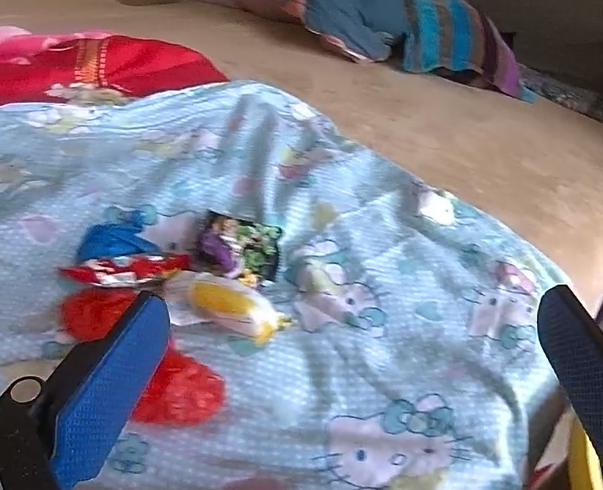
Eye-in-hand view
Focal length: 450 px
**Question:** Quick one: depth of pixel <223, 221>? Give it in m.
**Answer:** I'd estimate 0.401 m.

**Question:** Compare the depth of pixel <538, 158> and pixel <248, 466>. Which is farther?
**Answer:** That would be pixel <538, 158>.

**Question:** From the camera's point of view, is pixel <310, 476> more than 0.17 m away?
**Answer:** yes

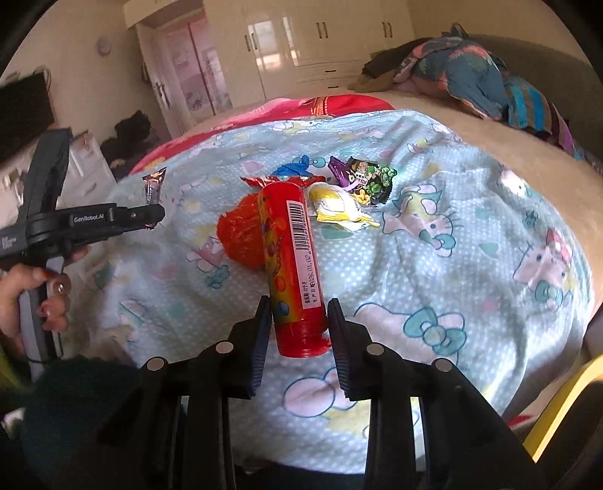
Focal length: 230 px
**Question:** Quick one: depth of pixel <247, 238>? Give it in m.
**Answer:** I'd estimate 0.187 m.

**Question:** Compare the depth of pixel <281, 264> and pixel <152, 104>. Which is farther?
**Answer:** That would be pixel <152, 104>.

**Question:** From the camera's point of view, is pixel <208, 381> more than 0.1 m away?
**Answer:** no

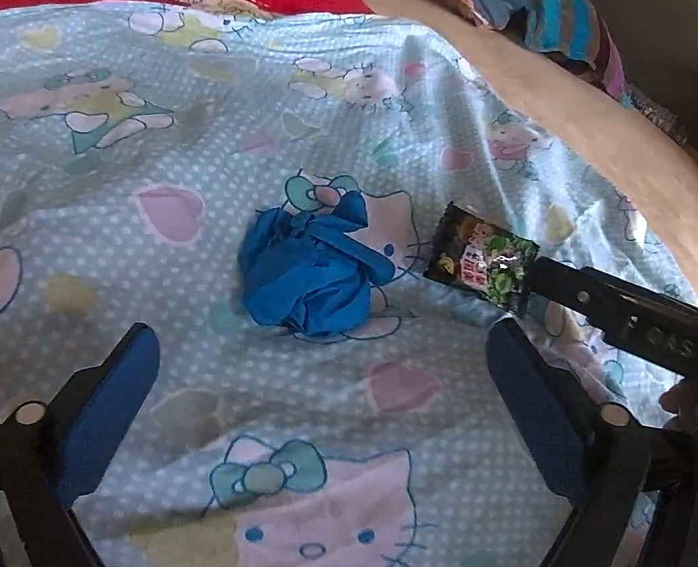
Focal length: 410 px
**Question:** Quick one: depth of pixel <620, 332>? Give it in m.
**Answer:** I'd estimate 0.149 m.

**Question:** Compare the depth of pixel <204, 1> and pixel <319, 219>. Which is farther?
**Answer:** That would be pixel <204, 1>.

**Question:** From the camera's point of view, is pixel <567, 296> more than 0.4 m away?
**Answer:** no

